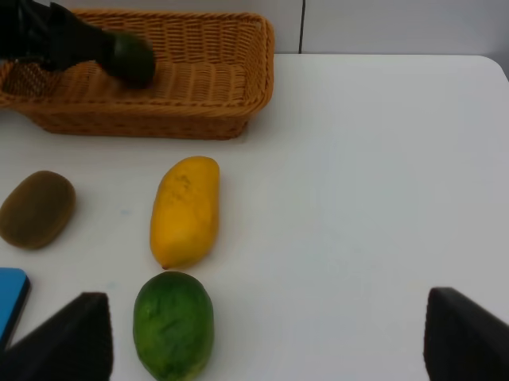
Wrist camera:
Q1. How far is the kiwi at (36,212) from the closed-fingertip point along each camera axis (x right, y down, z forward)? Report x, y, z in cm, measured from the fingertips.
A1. (-19.6, -1.4, 30.7)

